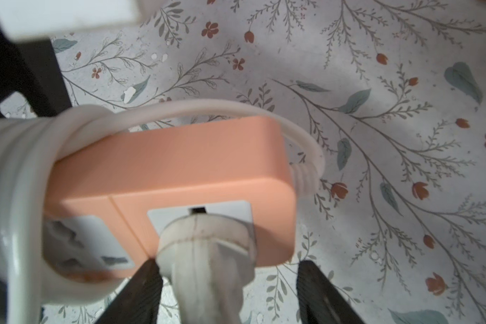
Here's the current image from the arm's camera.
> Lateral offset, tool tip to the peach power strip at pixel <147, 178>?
About 2.7 centimeters to the left.
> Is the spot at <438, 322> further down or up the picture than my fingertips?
In the picture, the spot at <438, 322> appears further down.
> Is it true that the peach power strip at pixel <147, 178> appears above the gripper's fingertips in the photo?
Yes.
